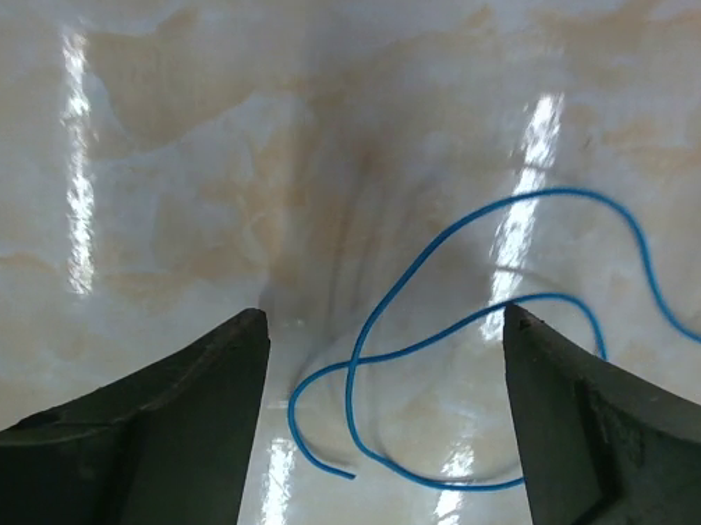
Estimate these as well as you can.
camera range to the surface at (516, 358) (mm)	130
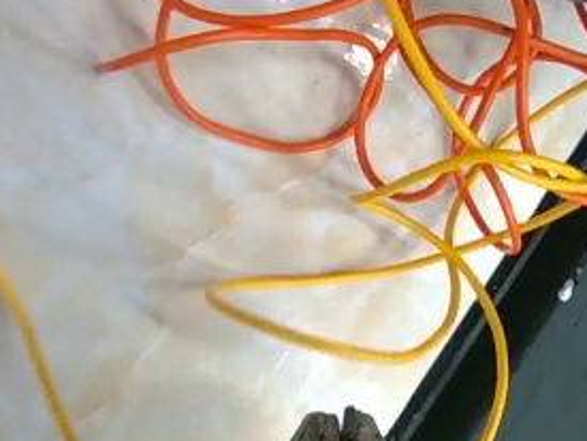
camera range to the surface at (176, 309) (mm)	162
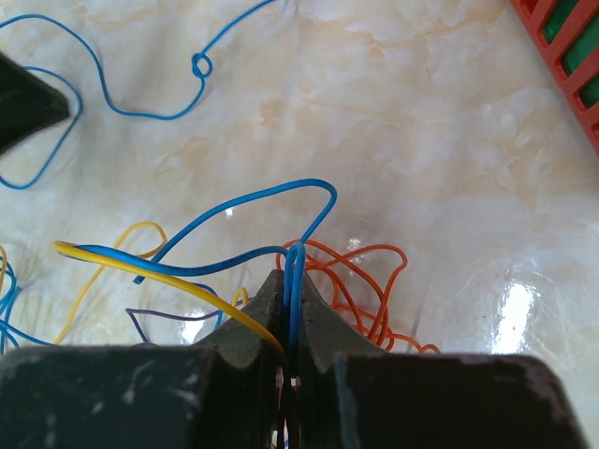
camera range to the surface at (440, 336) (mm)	158
